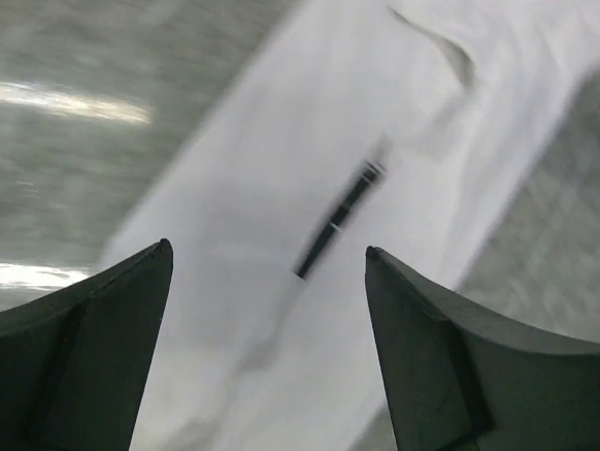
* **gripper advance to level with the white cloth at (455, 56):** 20 centimeters.
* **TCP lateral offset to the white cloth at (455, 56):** 13 centimeters right.
